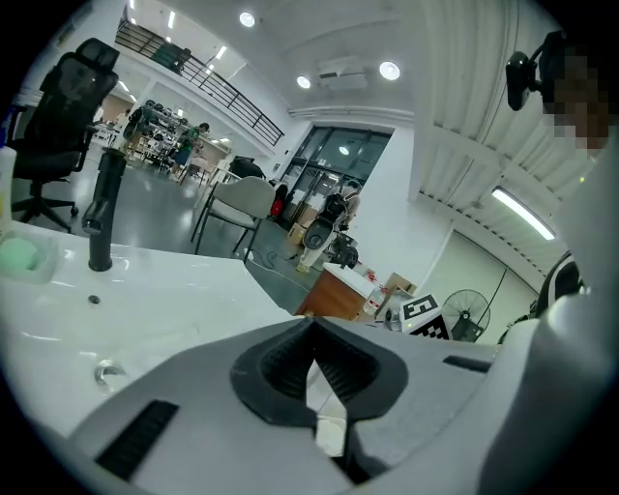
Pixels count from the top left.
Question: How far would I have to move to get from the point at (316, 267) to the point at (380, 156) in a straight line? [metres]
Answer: 4.024

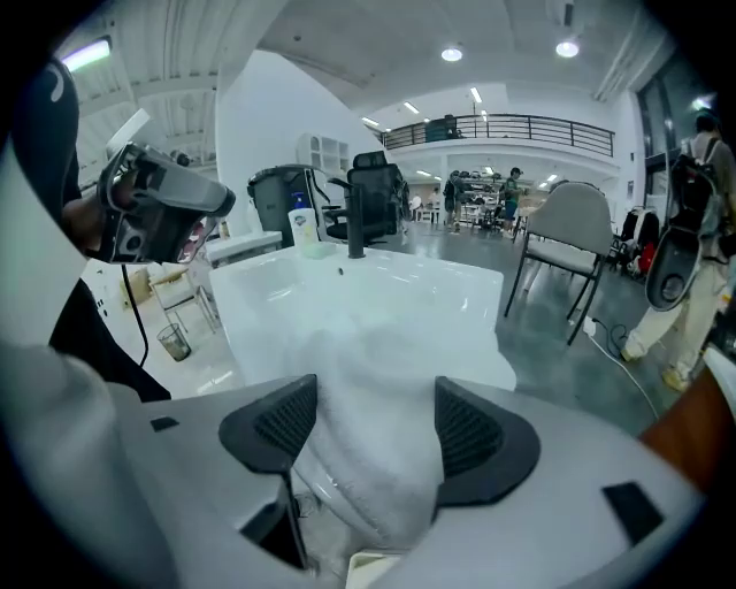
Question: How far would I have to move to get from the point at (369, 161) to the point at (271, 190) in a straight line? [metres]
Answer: 0.969

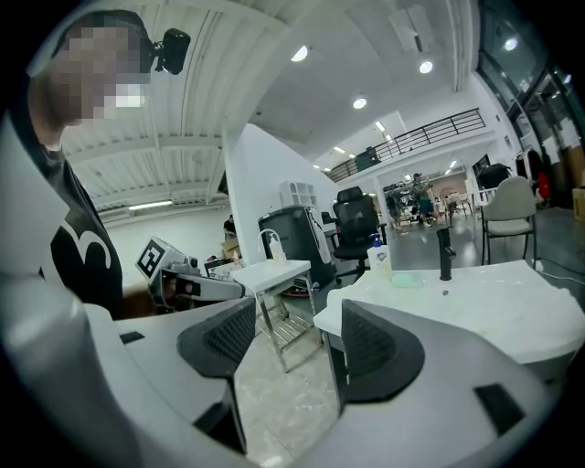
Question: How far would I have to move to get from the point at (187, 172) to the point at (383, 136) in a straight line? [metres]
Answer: 7.511

